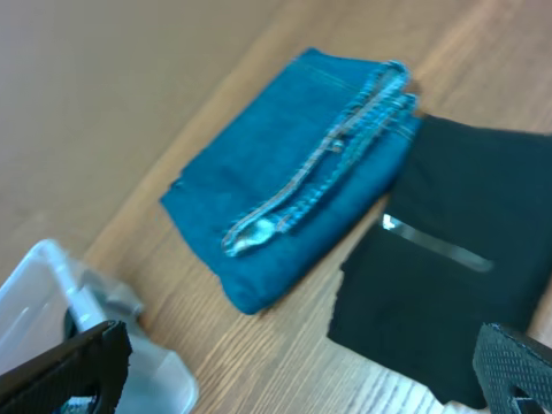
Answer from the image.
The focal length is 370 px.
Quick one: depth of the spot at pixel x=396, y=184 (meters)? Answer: 0.358 m.
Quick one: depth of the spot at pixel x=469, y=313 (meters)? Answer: 0.274 m.
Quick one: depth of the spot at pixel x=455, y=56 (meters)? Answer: 0.436 m.
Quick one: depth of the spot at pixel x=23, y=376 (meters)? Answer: 0.066 m.
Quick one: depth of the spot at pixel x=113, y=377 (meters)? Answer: 0.091 m.
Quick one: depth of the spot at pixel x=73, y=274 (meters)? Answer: 0.448 m.
